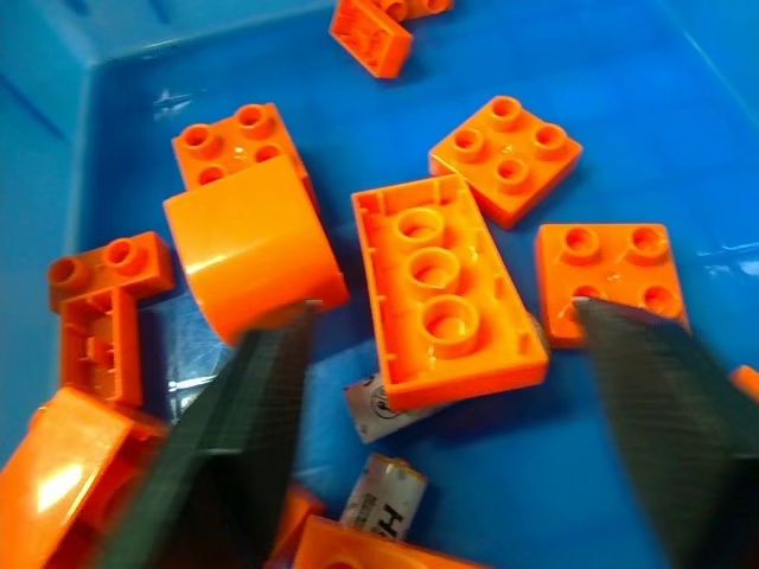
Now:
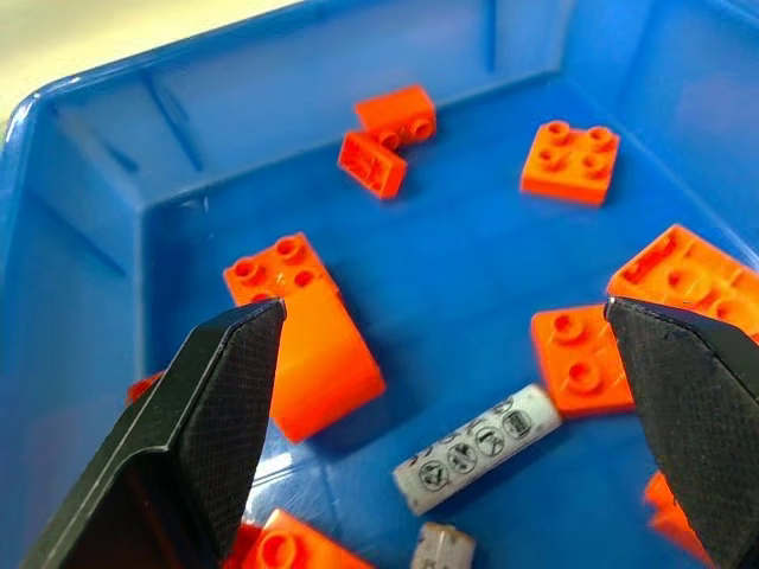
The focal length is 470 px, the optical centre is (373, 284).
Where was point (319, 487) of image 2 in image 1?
hidden
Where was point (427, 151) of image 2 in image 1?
[439, 27]
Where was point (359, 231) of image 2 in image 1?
[346, 114]
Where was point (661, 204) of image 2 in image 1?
[713, 117]
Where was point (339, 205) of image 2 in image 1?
[326, 81]
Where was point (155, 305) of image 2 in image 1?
[97, 175]
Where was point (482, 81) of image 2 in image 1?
out of view
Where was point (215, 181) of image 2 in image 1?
[182, 40]
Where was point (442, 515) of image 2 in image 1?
[397, 444]
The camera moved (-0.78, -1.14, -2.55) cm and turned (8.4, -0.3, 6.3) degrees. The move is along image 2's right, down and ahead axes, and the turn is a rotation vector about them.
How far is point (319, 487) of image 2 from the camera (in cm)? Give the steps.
Match in image 1: hidden, so can't triangulate
Depth by eye: about 13.6 cm
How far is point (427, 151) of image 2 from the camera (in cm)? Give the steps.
Match in image 1: (439, 27)
Lens distortion: small
Without the rotation = (439, 27) rotated by (-8.4, 0.3, -6.3) degrees = (414, 105)
Shift in y = 105 - 151 = -46 px
Pixels from centre = 105 - 284 = -179 px
Depth = (focal length * move down - pixels from centre * move ahead) / shift = (470 * (-1.14) - (-179) * (-2.55)) / (-46) = (-535.8 - 456.45) / (-46) = -992.25 / (-46) = 21.6 cm
